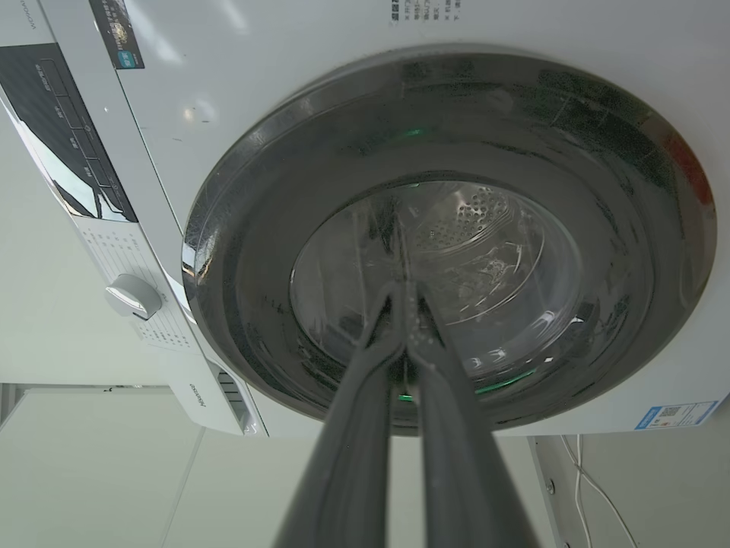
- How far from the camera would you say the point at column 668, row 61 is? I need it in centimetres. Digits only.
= 25.9
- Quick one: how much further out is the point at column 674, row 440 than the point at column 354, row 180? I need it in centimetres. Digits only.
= 38.0
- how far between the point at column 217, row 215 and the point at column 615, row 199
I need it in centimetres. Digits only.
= 32.6
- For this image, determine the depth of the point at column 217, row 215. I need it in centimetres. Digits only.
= 31.6
